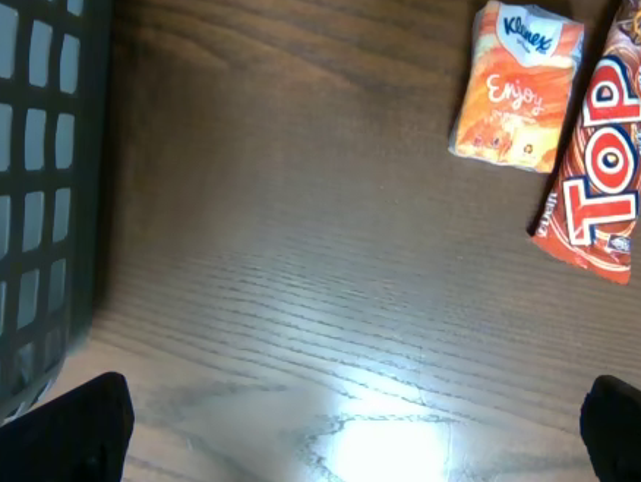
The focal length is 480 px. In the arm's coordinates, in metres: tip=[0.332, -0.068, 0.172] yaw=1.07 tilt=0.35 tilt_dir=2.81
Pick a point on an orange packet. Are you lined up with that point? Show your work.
Orange packet: at (527, 40)
Spot straight below the gripper: (370, 256)
Offset right in the image ≈ 0.074 m
Offset up in the image ≈ 0.111 m
Image right, in the arm's axes = (cos(yaw), sin(yaw)) = (cos(1.07), sin(1.07)) = (0.480, 0.877)
Image up, in the arm's axes = (-sin(yaw), cos(yaw)) = (-0.877, 0.480)
Move = offset right * image right + offset up * image up = 0.074 * (0.480, 0.877) + 0.111 * (-0.877, 0.480) = (-0.062, 0.118) m
New position = tip + move = (0.332, -0.068) + (-0.062, 0.118) = (0.270, 0.050) m
Distance to move = sqrt((-0.062)^2 + 0.118^2) = 0.133 m
Lined up (within 0.02 m)? 0.133 >= 0.02, so no
